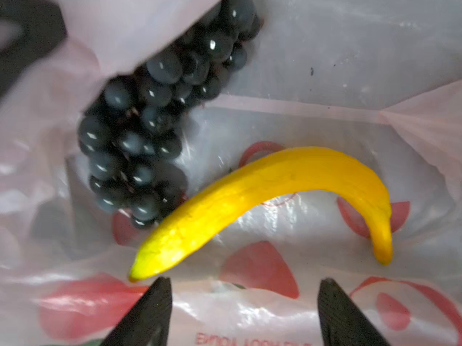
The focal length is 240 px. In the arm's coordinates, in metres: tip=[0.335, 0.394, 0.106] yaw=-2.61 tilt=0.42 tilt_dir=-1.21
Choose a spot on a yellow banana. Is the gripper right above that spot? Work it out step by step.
Yellow banana: at (296, 169)
Going straight down, the gripper lands at: (234, 211)
Offset right in the picture ≈ 0.039 m
Offset up in the picture ≈ 0.035 m
Picture right, in the arm's axes = (cos(yaw), sin(yaw)) = (cos(-2.61), sin(-2.61)) = (-0.862, -0.507)
Picture up, in the arm's axes = (-sin(yaw), cos(yaw)) = (0.507, -0.862)
Move = offset right · picture right + offset up · picture up = 0.039 · (-0.862, -0.507) + 0.035 · (0.507, -0.862) = (-0.016, -0.050) m
Goal = tip + move = (0.335, 0.394) + (-0.016, -0.050) = (0.319, 0.344) m
Length of the move = √((-0.016)² + (-0.050)²) = 0.052 m
Lined up (within 0.02 m)? 0.052 ≥ 0.02, so no
